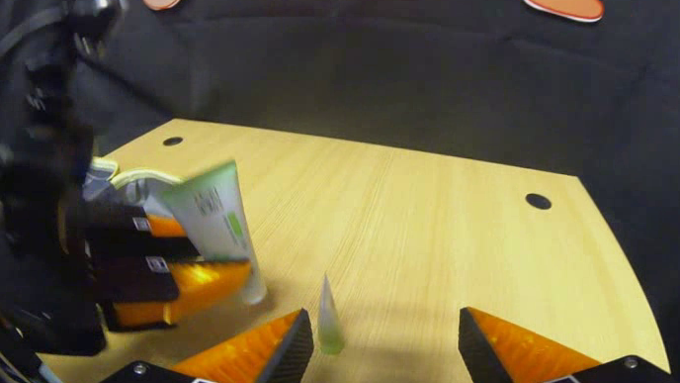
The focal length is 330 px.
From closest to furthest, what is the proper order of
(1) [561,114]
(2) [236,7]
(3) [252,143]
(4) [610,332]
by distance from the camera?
1. (4) [610,332]
2. (1) [561,114]
3. (2) [236,7]
4. (3) [252,143]

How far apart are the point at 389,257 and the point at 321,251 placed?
3.57 inches

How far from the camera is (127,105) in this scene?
0.79 metres

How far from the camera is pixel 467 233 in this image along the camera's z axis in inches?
17.08

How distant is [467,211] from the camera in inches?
18.74

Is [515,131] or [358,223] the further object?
[515,131]

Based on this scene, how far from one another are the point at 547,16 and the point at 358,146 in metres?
0.48

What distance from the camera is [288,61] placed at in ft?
1.94

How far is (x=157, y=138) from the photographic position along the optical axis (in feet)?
2.41

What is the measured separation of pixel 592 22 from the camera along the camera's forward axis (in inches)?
12.83

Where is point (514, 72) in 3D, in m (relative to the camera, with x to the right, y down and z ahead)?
(0.299, -0.234, 0.454)

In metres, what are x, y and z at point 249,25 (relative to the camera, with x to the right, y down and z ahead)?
(-0.200, -0.382, 0.554)

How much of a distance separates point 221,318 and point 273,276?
0.09m

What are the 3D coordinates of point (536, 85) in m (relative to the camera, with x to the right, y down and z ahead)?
(0.343, -0.212, 0.453)

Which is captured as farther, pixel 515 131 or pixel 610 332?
pixel 515 131

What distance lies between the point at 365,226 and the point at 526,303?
255mm

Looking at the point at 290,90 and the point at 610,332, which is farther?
the point at 290,90

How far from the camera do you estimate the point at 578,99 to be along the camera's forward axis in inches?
17.05

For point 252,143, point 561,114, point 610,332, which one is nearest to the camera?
point 610,332

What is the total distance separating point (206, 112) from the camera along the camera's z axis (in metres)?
0.75

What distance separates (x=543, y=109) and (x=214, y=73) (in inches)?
28.09

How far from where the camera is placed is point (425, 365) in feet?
0.86

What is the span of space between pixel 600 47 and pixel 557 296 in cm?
47.1
